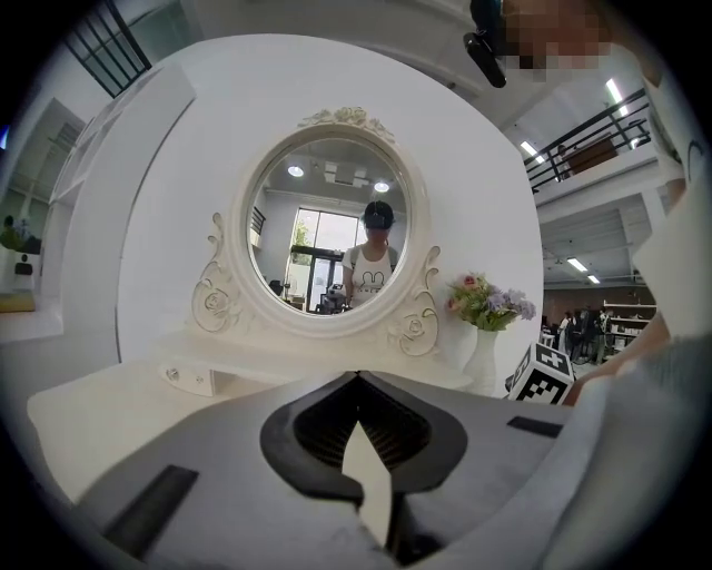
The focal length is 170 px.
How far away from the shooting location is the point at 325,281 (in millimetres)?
439

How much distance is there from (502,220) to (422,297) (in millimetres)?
512

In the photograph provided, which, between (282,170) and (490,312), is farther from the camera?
(282,170)

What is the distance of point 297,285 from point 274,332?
0.132 metres

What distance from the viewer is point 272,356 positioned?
0.360 metres

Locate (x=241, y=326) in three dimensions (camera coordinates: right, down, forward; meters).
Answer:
(-0.282, 0.103, 0.360)

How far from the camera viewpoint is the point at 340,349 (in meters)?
0.395

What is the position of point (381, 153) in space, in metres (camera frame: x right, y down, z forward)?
(0.080, -0.436, 0.466)

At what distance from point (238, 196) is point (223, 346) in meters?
0.388

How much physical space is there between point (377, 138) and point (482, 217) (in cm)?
44.8

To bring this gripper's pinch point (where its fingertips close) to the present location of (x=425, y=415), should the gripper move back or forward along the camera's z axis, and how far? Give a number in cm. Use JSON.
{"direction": "back", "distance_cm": 6.0}

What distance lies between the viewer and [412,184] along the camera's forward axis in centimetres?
43.3

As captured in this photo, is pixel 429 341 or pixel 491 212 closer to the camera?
pixel 429 341

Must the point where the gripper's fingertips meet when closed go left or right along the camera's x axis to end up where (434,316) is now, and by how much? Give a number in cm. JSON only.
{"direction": "right", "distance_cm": 20.4}

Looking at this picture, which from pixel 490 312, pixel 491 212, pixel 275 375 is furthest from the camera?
pixel 491 212

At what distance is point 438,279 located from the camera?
1.446 feet

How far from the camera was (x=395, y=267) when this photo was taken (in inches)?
17.46

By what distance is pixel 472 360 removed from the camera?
1.250 ft

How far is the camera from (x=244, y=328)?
36.1cm

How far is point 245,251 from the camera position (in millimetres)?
366

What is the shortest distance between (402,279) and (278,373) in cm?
34.3

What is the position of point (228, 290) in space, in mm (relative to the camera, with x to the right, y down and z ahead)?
(-316, 12, 355)

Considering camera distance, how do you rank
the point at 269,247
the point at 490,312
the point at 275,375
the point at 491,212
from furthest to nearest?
the point at 491,212 > the point at 269,247 > the point at 490,312 > the point at 275,375

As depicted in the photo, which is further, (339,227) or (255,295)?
(339,227)

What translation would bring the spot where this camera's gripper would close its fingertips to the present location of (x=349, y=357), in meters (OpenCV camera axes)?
(-0.025, 0.128, 0.286)

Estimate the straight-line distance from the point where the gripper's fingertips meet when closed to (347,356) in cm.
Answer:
31.3

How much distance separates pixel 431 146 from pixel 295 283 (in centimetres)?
65.1
